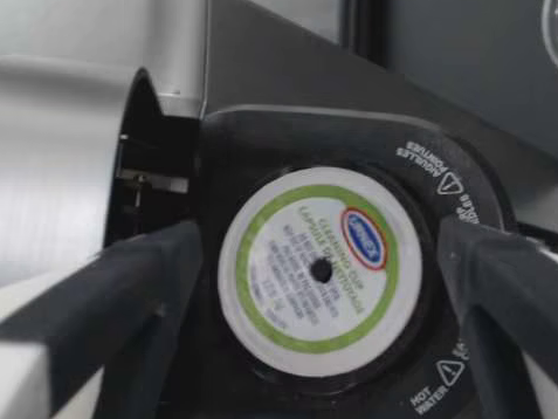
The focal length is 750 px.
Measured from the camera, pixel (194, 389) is 203 millimeters away.
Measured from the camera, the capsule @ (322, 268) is 184 millimeters away.
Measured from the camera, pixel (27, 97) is 162 millimeters away.
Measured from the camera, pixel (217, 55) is 276 millimeters away.
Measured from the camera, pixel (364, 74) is 319 millimeters away.
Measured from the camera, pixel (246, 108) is 213 millimeters away.
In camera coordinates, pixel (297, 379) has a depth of 185 millimeters.
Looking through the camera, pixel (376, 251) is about 181 millimeters away.
